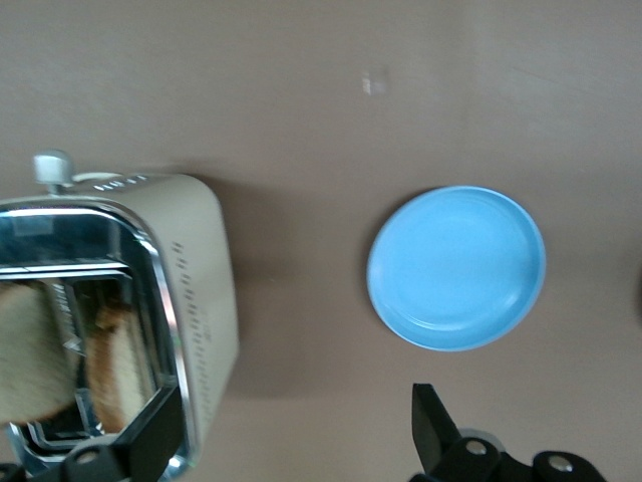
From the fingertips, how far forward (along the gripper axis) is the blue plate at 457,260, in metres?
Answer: 0.290 m along the approach axis.
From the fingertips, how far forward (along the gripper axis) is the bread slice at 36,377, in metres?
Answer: 0.111 m along the approach axis.
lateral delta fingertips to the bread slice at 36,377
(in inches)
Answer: Just about 7.8 in to the left.
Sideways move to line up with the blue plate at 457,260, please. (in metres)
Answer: Around 0.165 m to the right.
